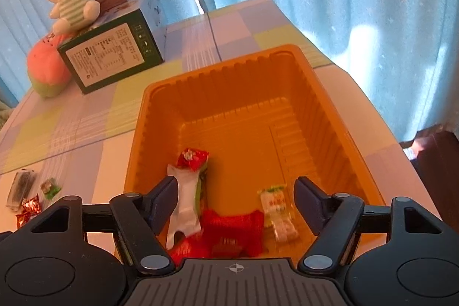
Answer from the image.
If the image were displayed upside down on a monitor, which of the small red candy at (192, 157) or the red packet at (232, 230) would a viewer see further down the screen? Answer: The small red candy
Seen from the camera, does reaching the pale green-topped sweet at (280, 210) from its right put the hand between the small red candy at (192, 157) and the pale green-topped sweet at (280, 210)? Answer: No
If the image were mistakenly rotated 180 degrees, which side of centre would the orange tray at (326, 96) land on, right or left? Answer: Left
Turn the image a quarter turn anticlockwise: which of the small red candy at (192, 157) or the red packet at (232, 230) is then nearer the right-hand edge? Answer: The red packet
